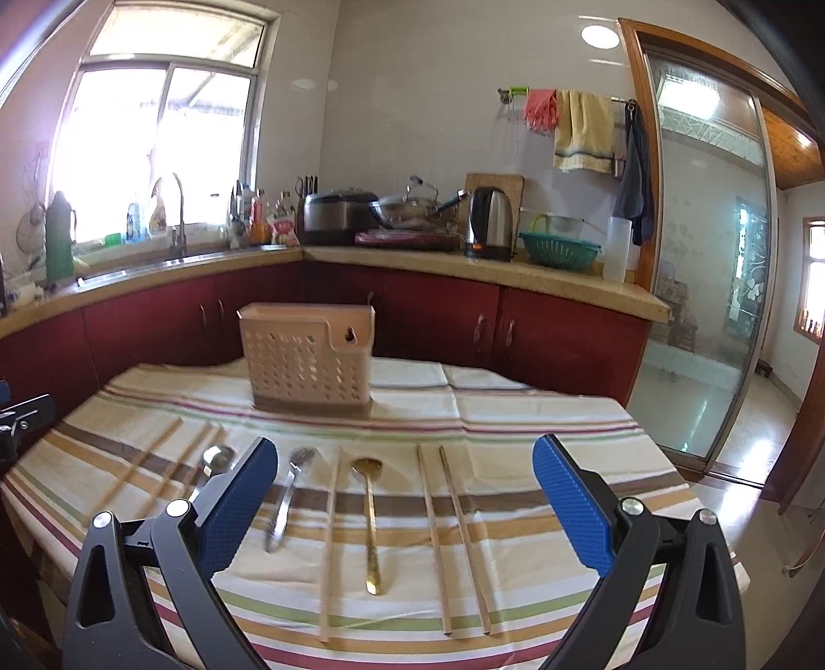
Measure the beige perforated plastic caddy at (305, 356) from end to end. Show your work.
Physical size ≈ 16.0 cm
Opposite edges: (305, 413), (306, 304)
Apparent size = √((306 − 305)² + (413 − 304)²) = 109 px
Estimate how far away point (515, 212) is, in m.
1.123
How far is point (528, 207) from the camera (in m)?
1.131
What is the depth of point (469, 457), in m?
0.374
